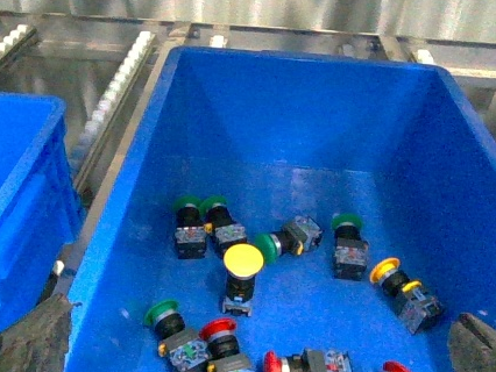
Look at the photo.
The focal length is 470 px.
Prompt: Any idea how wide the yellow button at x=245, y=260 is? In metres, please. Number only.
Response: 0.042

